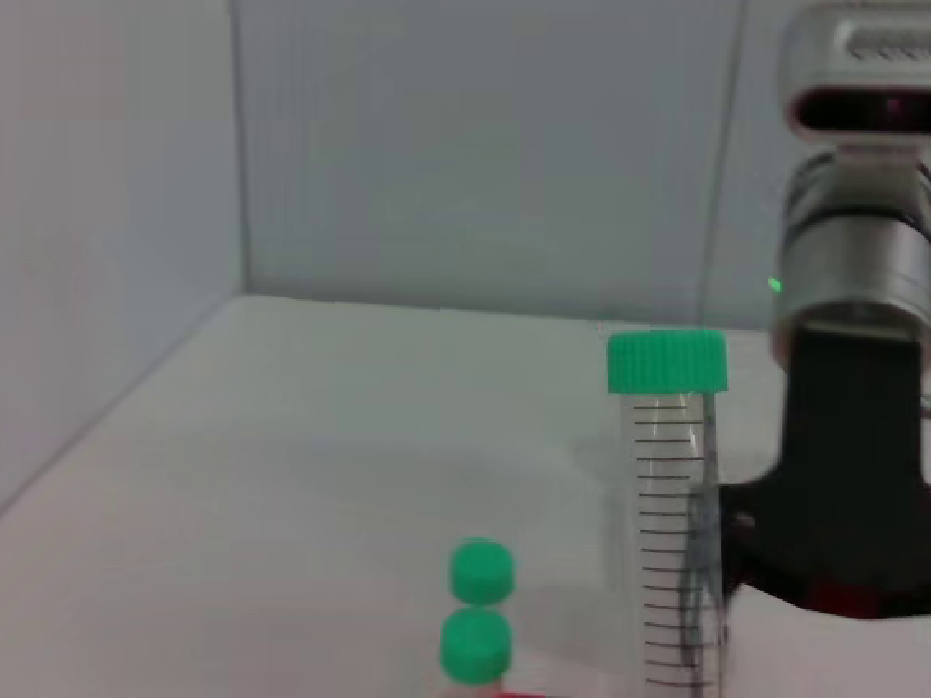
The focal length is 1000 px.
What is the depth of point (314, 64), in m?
0.812
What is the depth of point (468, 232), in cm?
84.3
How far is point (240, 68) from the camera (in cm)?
82.2
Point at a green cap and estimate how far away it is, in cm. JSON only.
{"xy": [478, 636], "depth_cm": 29.2}
